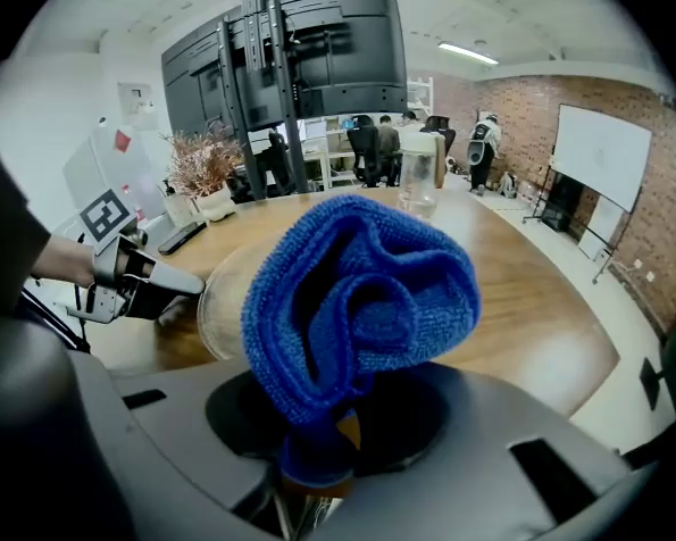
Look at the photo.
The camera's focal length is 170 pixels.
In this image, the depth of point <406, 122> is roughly 1.785 m.
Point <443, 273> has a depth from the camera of 0.063 m.
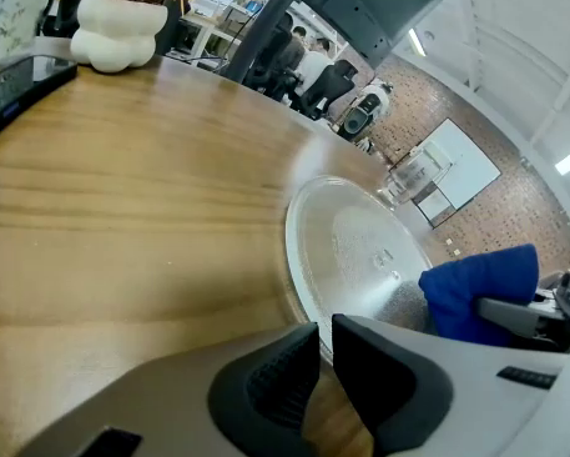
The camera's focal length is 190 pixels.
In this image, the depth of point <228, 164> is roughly 0.161 m.
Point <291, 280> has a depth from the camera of 0.123 m.
